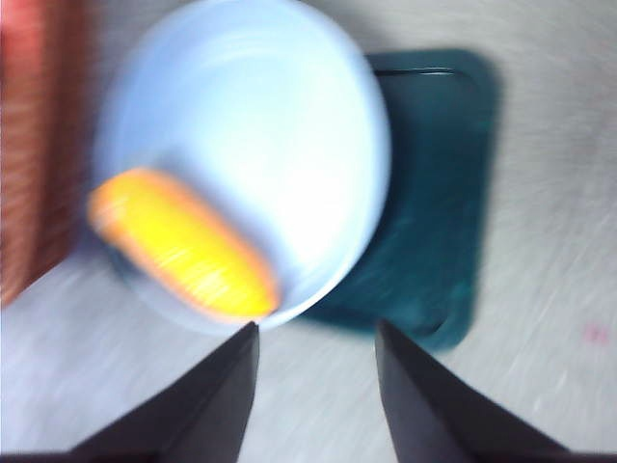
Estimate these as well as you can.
I want to know how far the corn is from the camera. No need to be exact. Write numbers in words.
Answer: twenty-five centimetres
Are the gripper fingertips closer than 10 centimetres to the plate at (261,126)?
Answer: no
how far left or right do the fingers have to go to be in line with the corn
No need to be exact. Write numbers in words.
Answer: eight centimetres to the left
